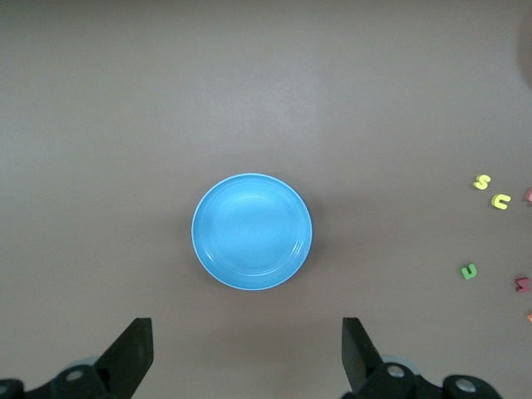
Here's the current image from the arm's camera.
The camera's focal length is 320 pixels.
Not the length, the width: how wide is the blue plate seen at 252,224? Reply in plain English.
It measures about 196 mm.
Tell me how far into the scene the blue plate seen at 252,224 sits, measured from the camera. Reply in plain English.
Around 548 mm.
